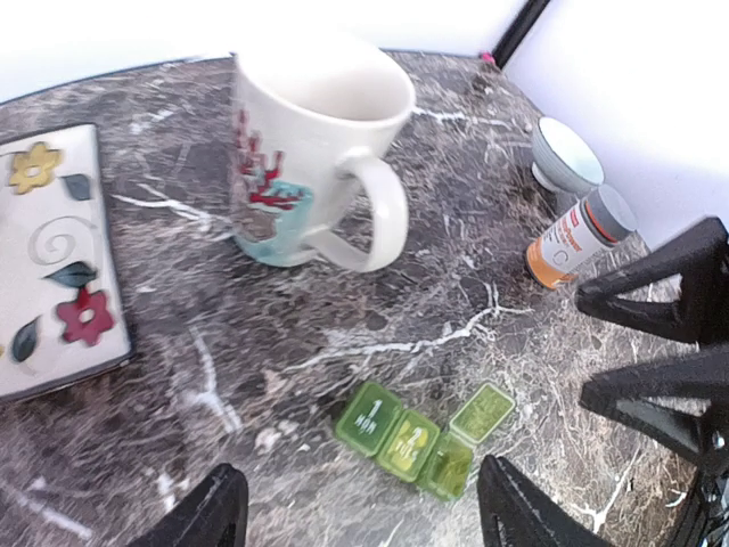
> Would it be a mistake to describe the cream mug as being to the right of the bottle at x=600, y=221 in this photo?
yes
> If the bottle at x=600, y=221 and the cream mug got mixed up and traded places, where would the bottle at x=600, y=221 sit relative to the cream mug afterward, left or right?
left
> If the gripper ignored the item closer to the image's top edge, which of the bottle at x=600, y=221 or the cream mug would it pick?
the bottle
